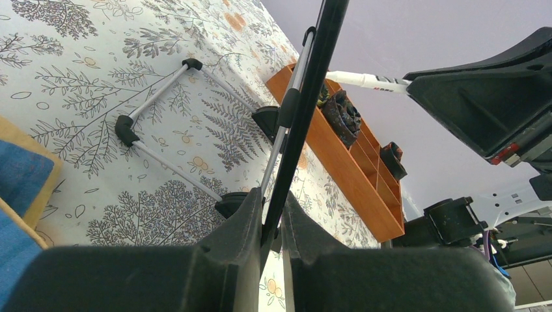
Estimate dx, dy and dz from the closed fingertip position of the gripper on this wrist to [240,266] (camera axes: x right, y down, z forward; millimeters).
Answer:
(-5, 2, -96)

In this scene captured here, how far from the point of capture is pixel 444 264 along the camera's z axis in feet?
0.107

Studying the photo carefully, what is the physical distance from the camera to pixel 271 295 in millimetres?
254

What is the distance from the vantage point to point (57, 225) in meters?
0.163

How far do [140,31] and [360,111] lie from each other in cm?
63.0

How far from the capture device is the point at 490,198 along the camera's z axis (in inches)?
19.65

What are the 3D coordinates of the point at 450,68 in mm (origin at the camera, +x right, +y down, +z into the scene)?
(137, -72, 219)

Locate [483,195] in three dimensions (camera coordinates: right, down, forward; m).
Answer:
(0.383, 0.069, 0.513)

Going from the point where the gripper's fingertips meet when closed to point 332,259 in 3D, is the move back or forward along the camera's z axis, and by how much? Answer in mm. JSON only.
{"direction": "back", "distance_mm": 112}

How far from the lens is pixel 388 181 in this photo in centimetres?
62.0

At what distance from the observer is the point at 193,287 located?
0.035 m

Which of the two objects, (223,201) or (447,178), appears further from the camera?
(447,178)

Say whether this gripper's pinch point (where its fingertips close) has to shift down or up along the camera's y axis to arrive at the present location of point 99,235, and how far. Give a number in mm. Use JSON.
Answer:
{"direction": "down", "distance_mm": 30}

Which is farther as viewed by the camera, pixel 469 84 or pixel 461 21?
pixel 461 21

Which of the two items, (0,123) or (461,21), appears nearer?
(0,123)

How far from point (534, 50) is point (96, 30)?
0.370 m

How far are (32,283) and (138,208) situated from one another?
0.626 ft

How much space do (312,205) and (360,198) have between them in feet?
0.425

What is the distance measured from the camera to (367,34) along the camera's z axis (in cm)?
71.7

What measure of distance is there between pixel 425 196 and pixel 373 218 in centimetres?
46.6

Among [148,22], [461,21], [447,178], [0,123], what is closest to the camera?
[0,123]

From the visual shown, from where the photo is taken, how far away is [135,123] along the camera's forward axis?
0.789 feet

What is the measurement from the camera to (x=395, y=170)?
25.63 inches

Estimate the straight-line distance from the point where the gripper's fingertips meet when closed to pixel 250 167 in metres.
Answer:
0.186

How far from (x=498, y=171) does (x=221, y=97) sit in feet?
2.625

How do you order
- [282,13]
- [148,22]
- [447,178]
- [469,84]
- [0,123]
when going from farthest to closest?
1. [447,178]
2. [282,13]
3. [148,22]
4. [469,84]
5. [0,123]

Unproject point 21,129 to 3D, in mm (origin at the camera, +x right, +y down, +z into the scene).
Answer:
(-160, -19, 173)
